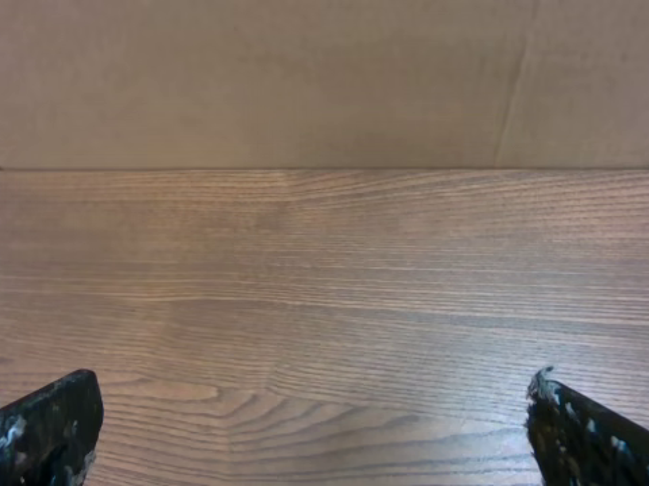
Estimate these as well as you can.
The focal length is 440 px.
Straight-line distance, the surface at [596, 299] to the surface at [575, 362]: 62 mm.
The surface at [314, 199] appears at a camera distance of 497 mm.
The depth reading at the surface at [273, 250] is 477 mm.
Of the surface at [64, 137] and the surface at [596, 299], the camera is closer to the surface at [596, 299].
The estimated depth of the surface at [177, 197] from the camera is 539 mm.
